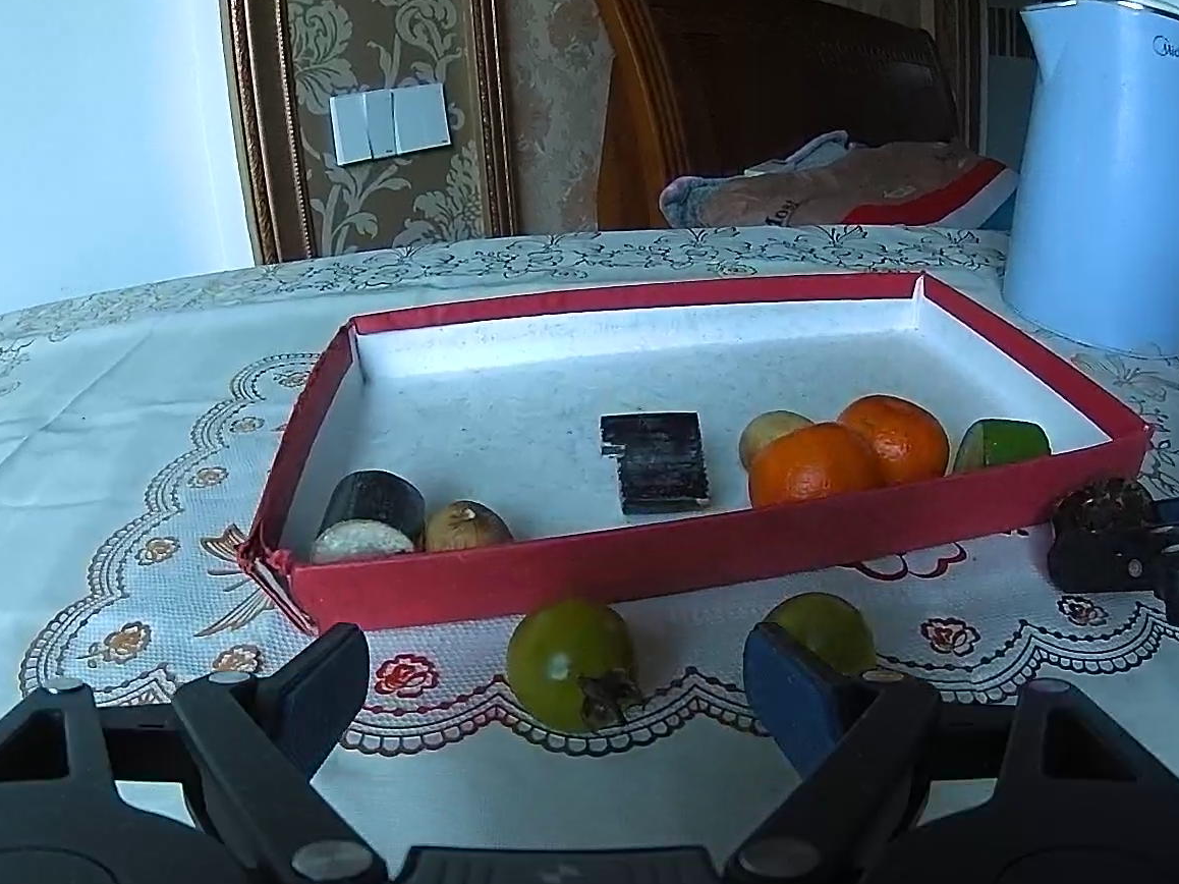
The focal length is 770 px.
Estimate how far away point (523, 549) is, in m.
0.200
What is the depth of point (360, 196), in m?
0.907
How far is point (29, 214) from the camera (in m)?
0.673
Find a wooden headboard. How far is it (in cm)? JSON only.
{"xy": [727, 75], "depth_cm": 126.8}
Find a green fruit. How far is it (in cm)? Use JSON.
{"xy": [568, 664], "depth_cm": 16.9}
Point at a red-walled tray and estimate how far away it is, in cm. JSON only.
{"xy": [439, 379], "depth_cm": 36.3}
